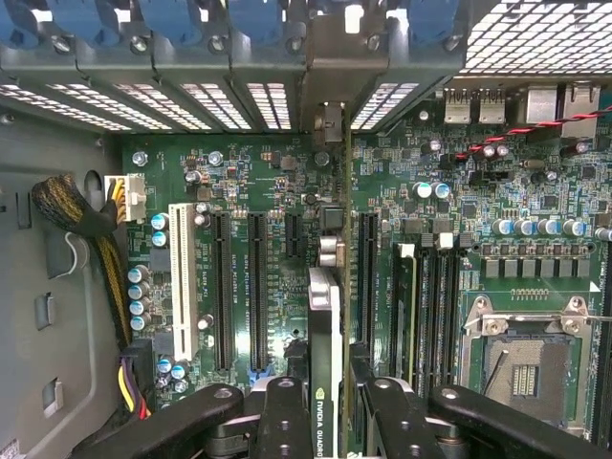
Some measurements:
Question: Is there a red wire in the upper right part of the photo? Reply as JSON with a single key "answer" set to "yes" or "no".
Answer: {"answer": "yes"}

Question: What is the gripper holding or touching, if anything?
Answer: The gripper's jaws are around an upright NVIDIA Quadro graphics card.

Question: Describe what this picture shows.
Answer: The picture looks into an open metal computer case with a green circuit board, rows of slots, bundled cables and a black gripper reaching in from the bottom edge.

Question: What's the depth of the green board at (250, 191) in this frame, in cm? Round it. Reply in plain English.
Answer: The depth at the green board at (250, 191) is 21cm.

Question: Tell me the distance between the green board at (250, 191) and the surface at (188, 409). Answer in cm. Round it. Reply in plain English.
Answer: A string stretched from the green board at (250, 191) to the surface at (188, 409) would measure 14cm.

